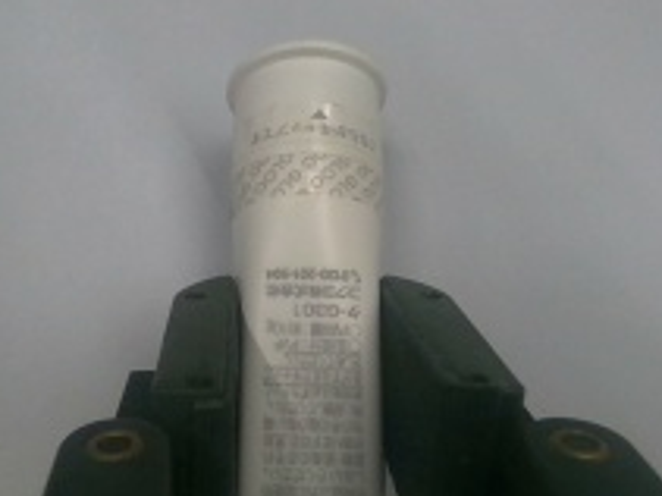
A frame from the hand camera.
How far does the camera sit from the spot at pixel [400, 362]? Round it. 8 cm
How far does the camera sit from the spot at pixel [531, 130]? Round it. 14 cm
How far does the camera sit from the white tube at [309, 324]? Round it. 8 cm
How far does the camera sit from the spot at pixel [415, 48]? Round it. 15 cm
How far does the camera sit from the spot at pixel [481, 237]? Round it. 13 cm
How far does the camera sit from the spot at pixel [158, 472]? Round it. 6 cm
